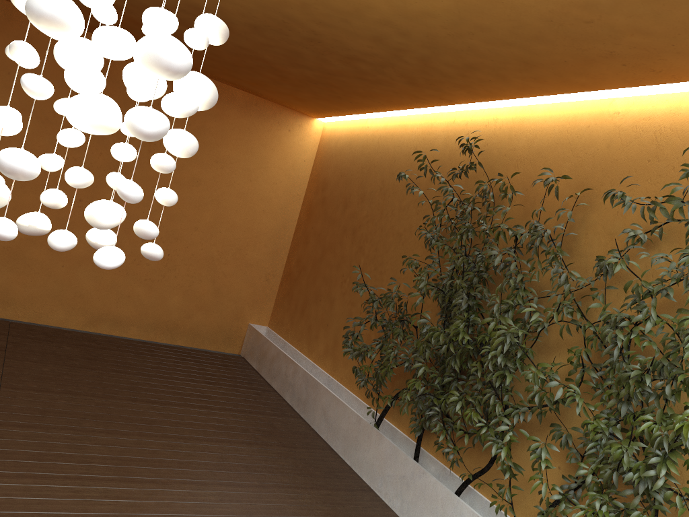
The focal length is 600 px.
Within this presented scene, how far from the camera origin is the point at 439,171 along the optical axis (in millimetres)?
4990

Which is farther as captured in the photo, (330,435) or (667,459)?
(330,435)

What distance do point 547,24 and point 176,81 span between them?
1.87 meters

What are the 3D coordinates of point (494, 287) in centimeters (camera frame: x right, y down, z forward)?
(104, 20, 413)

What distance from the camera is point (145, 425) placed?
4.39 meters

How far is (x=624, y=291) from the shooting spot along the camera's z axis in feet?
9.81

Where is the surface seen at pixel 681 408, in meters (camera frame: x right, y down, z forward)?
(1.62, 0.72, 2.86)

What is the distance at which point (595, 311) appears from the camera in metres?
3.40

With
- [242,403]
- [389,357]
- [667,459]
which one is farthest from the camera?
[242,403]

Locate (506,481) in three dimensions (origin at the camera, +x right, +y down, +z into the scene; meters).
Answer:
(1.00, 1.37, 3.67)

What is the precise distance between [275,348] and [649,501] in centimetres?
430

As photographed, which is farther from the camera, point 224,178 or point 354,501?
point 224,178

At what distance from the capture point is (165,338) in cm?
681

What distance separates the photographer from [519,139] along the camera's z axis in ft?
14.0

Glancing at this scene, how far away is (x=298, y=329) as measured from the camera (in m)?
6.61

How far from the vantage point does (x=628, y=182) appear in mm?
3396

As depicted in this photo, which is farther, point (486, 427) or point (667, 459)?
point (486, 427)

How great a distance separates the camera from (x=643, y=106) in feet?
11.2

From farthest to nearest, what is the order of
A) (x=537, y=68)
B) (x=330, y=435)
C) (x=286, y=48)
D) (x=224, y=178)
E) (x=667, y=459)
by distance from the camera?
(x=224, y=178) > (x=330, y=435) > (x=286, y=48) > (x=537, y=68) > (x=667, y=459)

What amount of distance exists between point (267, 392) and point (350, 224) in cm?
190

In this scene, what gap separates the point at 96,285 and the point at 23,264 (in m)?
0.73

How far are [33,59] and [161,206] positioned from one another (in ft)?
16.5

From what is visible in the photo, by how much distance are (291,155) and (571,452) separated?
4.89 metres
